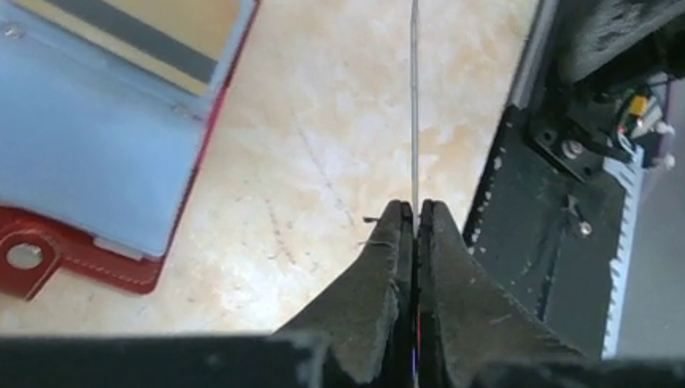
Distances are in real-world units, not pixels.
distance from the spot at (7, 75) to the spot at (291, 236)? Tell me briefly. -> Estimated: 13.6 cm.
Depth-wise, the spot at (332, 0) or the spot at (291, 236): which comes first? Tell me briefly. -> It's the spot at (291, 236).
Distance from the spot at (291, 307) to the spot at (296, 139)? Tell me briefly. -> Close to 8.2 cm.
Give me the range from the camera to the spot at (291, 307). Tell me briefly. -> I'd estimate 32.1 cm.
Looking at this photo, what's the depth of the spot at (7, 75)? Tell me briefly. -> Close to 26.9 cm.
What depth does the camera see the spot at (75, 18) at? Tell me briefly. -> Approximately 28.9 cm.
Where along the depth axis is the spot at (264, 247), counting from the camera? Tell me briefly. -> About 32.1 cm from the camera.
